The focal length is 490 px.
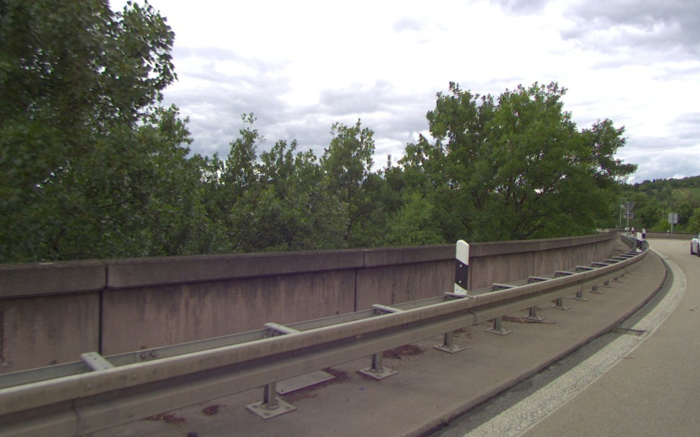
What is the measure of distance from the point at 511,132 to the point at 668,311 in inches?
545

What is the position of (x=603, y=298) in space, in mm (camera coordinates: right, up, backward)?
(4819, -1474, -9757)

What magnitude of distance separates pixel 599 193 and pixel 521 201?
15.5ft

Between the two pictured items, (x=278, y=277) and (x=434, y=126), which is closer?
(x=278, y=277)

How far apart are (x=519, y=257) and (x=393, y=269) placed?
4316 millimetres

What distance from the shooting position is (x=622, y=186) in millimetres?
24176

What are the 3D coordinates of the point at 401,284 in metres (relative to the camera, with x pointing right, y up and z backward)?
(0.68, -0.85, -6.60)

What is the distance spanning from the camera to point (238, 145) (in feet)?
57.6

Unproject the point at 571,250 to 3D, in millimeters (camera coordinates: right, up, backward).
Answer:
(5580, -778, -12893)

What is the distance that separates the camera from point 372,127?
23.4 metres

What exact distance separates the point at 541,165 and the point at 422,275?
17.4 meters

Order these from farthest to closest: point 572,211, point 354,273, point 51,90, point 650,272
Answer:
1. point 572,211
2. point 650,272
3. point 354,273
4. point 51,90

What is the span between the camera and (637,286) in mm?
11753

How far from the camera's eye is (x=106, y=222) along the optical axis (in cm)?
613

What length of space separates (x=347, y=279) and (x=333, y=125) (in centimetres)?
1669

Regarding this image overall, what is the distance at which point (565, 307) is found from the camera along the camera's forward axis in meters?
8.52

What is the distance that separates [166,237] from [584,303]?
7.33 metres

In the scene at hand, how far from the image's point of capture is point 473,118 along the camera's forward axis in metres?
23.6

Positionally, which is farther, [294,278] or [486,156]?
[486,156]

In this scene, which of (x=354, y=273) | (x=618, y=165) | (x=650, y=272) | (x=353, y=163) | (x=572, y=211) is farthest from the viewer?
(x=572, y=211)

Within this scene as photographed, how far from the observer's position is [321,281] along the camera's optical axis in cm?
538

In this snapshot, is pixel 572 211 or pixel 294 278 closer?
pixel 294 278

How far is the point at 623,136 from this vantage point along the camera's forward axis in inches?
885
